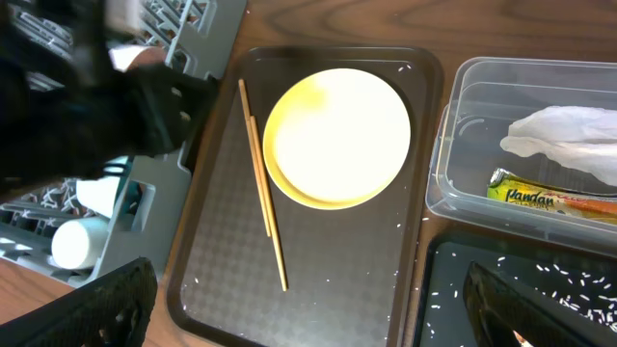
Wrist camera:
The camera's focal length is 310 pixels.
camera range to the dish rack at (189, 27) ... 0.418 m.
finger alignment to the dish rack at (189, 27) ... 0.159 m left / 0.075 m up.
left/right shift for the white napkin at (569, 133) ... 0.251 m right.
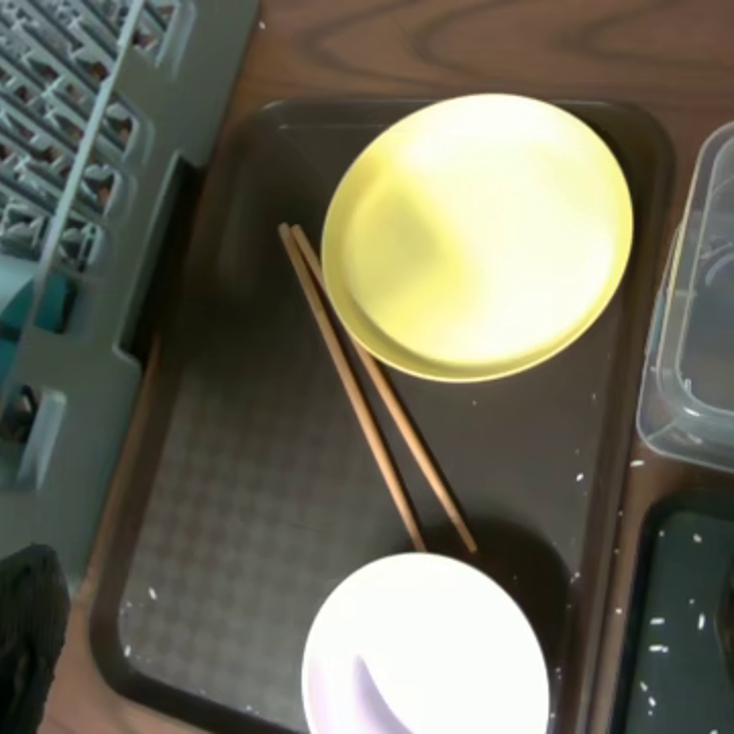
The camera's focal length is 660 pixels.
camera range to the yellow plate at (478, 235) ... 0.410 m.
finger alignment to the white bowl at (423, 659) ... 0.020 m right / 0.213 m down.
left/right shift for the brown tray at (259, 518) ... 0.078 m left.
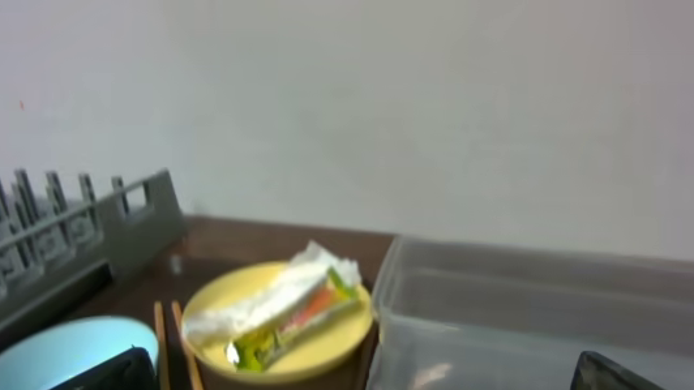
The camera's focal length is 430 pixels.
camera range to the plate at (333, 341) ... 0.403 m.
left/right shift for the plate at (333, 341) ... 0.025 m left.
